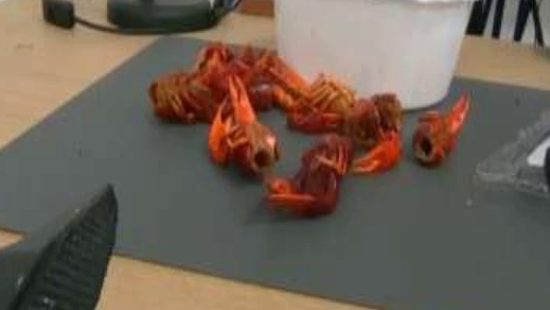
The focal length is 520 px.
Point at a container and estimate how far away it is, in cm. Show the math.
Location: (375, 22)
Edges: (275, 6), (460, 46)
Size in pixels = √((460 - 275)² + (46 - 6)²) = 189 px
Physical size ≈ 18.2 cm
Depth = focal length × physical size / size in pixels = 520 × 18.2 / 189 = 50.1 cm
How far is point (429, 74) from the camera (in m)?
0.49
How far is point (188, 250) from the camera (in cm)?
29.7
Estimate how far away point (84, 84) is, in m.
0.50
